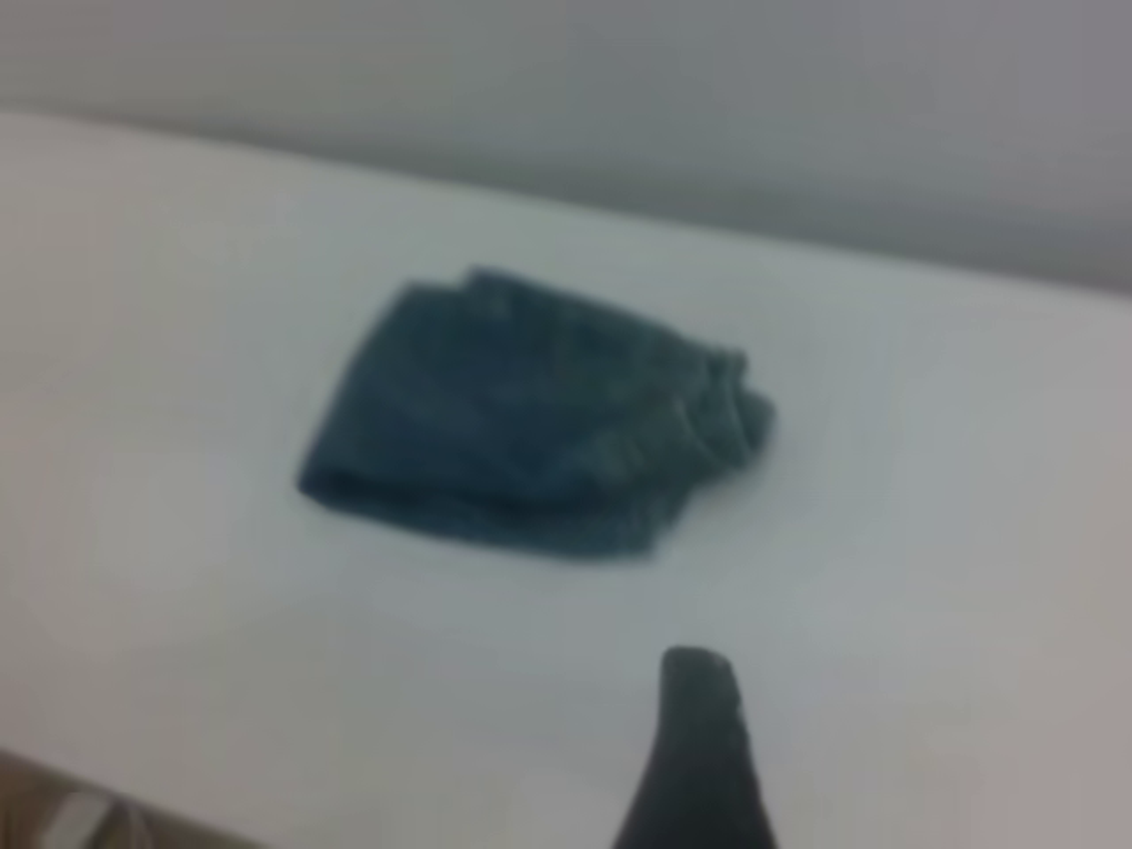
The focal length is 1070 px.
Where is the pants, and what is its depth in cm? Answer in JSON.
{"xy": [515, 432], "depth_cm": 70.1}
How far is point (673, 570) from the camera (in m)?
0.65
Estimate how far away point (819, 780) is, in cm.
54.9
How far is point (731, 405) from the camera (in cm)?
65.7
